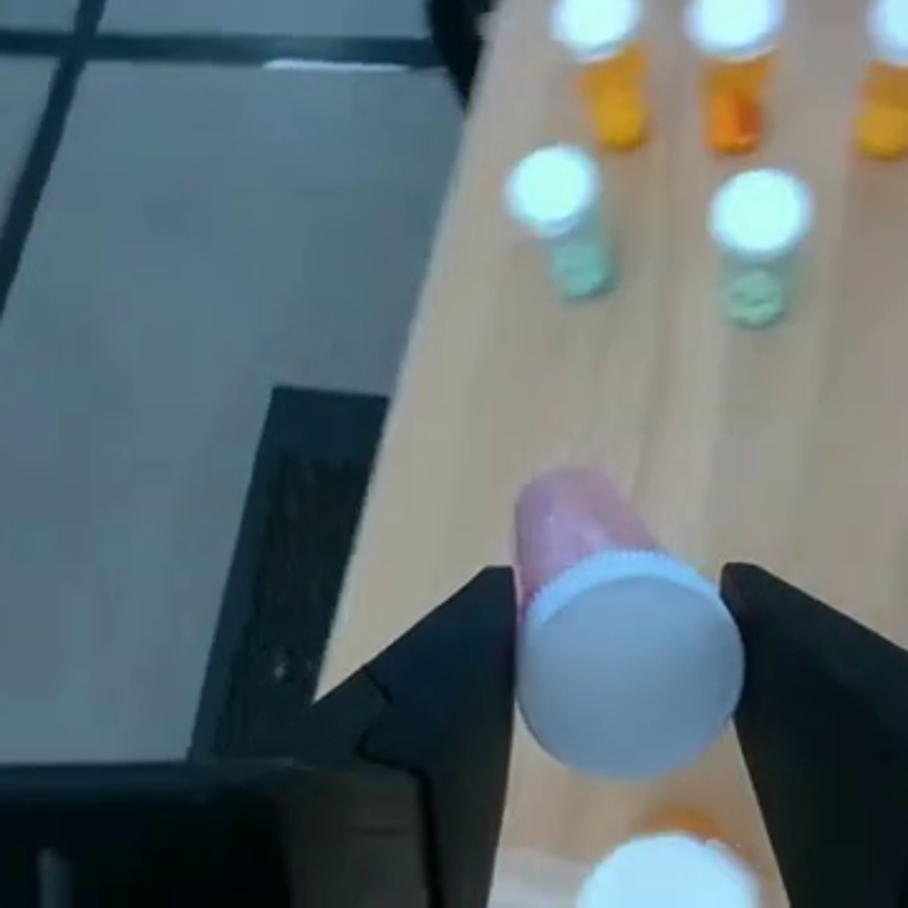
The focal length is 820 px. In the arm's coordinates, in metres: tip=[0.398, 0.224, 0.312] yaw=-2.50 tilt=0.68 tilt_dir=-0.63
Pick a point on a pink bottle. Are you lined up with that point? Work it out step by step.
Pink bottle: at (611, 631)
Going straight down, the gripper lands at: (618, 604)
Gap right in the image ≈ 0.001 m
Gap up in the image ≈ -0.005 m
Image right, in the arm's axes = (cos(yaw), sin(yaw)) = (cos(-2.50), sin(-2.50)) = (-0.801, -0.598)
Image up, in the arm's axes = (-sin(yaw), cos(yaw)) = (0.598, -0.801)
Move = gap right × image right + gap up × image up = 0.001 × (-0.801, -0.598) + (-0.005) × (0.598, -0.801) = (-0.004, 0.003) m
Target = tip + move = (0.398, 0.224) + (-0.004, 0.003) = (0.394, 0.227) m
Distance to move = √((-0.004)² + 0.003²) = 0.005 m
Lined up (within 0.02 m)? 0.005 < 0.02, so yes
